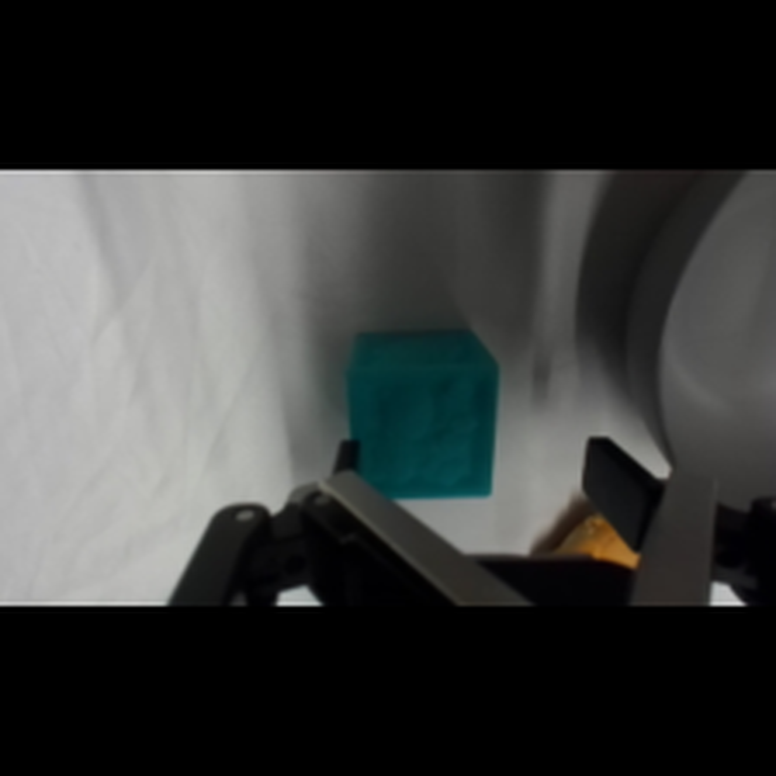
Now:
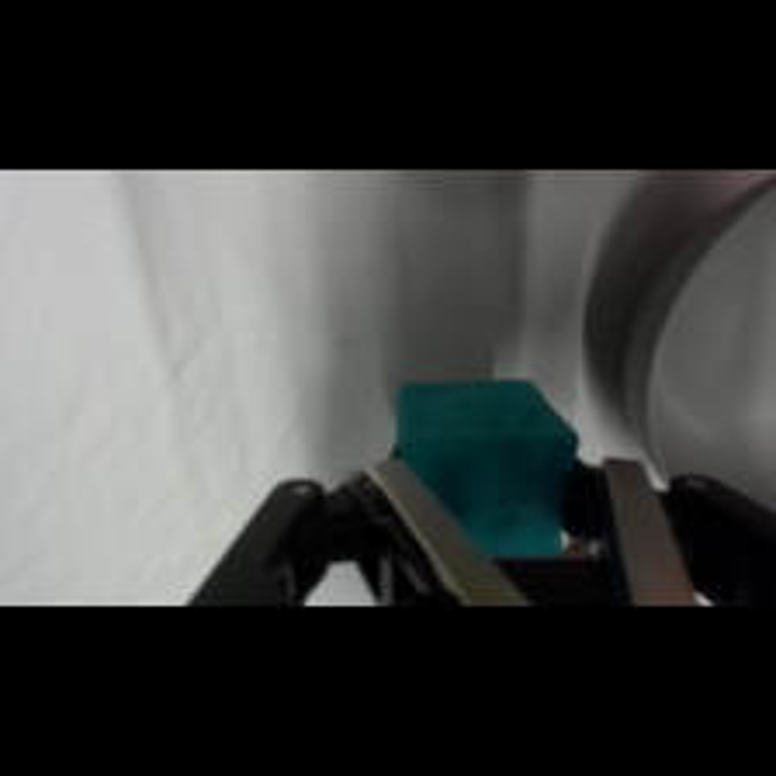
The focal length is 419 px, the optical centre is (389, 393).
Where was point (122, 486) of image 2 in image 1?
[45, 465]
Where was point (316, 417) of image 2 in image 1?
[269, 384]
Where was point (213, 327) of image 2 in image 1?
[136, 274]
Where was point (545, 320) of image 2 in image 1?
[540, 268]
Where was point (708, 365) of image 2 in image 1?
[727, 324]
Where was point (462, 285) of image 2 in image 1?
[440, 223]
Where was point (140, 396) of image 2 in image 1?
[55, 359]
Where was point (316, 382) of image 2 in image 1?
[267, 343]
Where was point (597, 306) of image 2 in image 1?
[602, 251]
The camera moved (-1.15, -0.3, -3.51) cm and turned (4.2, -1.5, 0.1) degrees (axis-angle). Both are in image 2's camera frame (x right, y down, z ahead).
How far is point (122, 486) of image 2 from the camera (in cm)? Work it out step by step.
Match in image 1: (45, 465)
Lens distortion: small
Corrected for the turn = (45, 465) rotated by (-4.2, 1.5, -0.1) degrees = (58, 496)
Disparity in x = 58 − 122 = -64 px
Pixels from centre = 58 − 389 = -331 px
Depth = (focal length × move right − pixels from centre × move ahead) / disparity = (419 × (-1.15) − (-331) × (-3.51)) / (-64) = (-481.85 − 1161.81) / (-64) = -1643.66 / (-64) = 25.7 cm
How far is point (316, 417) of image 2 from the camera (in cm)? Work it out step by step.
Match in image 1: (269, 384)
Lens distortion: small
Corrected for the turn = (269, 384) rotated by (-4.2, 1.5, -0.1) degrees = (281, 415)
Disparity in x = 281 − 316 = -35 px
Pixels from centre = 281 − 389 = -108 px
Depth = (focal length × move right − pixels from centre × move ahead) / disparity = (419 × (-1.15) − (-108) × (-3.51)) / (-35) = (-481.85 − 379.08) / (-35) = -860.93 / (-35) = 24.6 cm
